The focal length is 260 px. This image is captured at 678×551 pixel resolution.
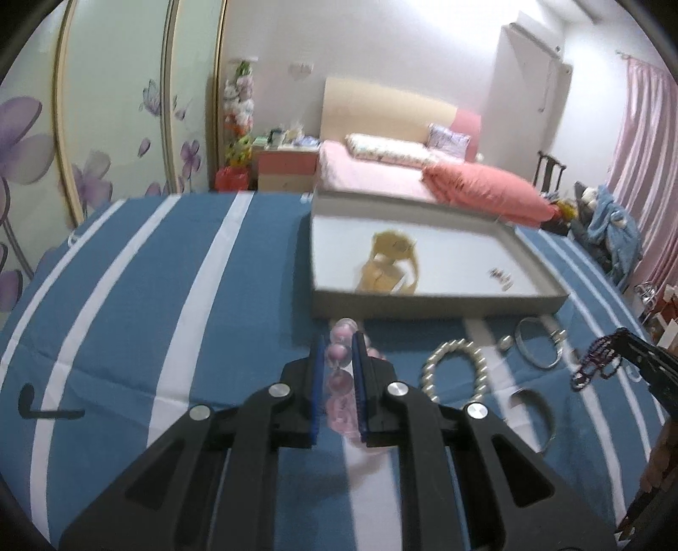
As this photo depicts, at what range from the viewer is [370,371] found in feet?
0.291

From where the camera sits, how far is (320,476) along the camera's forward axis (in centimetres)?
12.1

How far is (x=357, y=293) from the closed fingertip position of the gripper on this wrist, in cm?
7.2

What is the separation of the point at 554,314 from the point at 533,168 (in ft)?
10.325

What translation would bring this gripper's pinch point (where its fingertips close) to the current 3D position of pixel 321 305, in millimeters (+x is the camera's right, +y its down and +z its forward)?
(-13, -11, 74)

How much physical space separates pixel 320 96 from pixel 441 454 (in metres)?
2.264

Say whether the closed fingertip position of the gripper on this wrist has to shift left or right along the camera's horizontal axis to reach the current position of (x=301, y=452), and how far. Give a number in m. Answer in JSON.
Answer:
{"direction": "left", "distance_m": 0.023}

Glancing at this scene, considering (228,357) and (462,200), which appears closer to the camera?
(228,357)

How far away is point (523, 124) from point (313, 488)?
10.584 ft

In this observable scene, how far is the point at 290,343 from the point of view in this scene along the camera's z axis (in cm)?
19.4

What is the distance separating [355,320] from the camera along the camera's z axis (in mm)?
219

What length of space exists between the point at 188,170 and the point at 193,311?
5.416 ft

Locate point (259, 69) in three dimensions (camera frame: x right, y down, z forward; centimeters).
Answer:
(-62.5, -164.0, 150.8)

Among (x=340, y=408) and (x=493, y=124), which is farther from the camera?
(x=493, y=124)

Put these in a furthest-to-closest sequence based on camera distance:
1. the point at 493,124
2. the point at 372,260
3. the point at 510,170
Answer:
the point at 510,170
the point at 493,124
the point at 372,260

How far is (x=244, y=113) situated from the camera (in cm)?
158.1

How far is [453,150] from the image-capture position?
1.926m

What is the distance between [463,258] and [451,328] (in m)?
0.139

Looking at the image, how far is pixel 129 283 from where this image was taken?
21.0cm

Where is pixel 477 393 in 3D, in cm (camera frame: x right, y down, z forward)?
(10.9, 9.2, 16.8)

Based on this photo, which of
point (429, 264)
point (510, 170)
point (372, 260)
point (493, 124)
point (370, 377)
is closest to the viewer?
point (370, 377)

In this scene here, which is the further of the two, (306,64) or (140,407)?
(306,64)

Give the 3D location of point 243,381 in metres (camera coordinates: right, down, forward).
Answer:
(-0.066, 0.073, 0.163)

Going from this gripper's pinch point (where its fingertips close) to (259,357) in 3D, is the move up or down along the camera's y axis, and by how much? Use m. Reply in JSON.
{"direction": "down", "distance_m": 0.026}

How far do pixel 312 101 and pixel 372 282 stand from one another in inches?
82.45

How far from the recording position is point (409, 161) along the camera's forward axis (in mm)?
1693

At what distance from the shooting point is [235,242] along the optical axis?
0.287 meters
